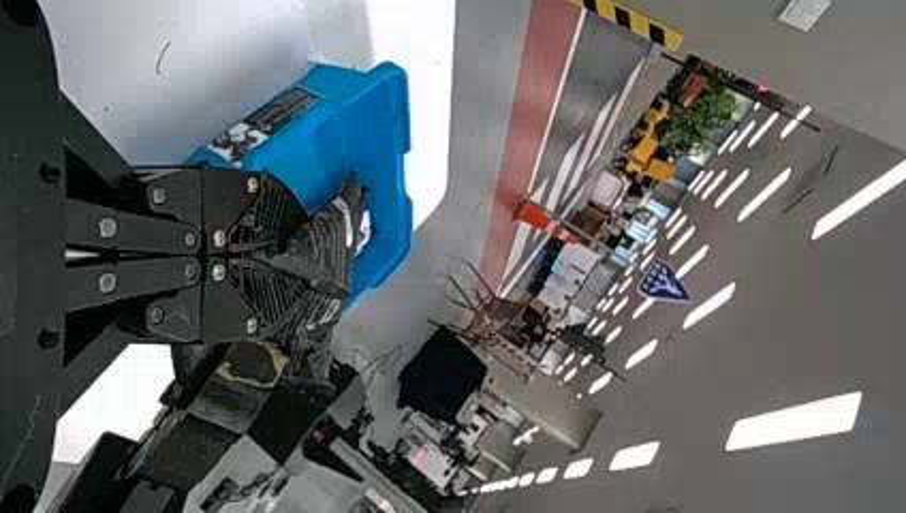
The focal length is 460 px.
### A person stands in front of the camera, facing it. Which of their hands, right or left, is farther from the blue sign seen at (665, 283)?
Right.

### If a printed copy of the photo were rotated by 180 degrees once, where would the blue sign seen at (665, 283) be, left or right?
Left.

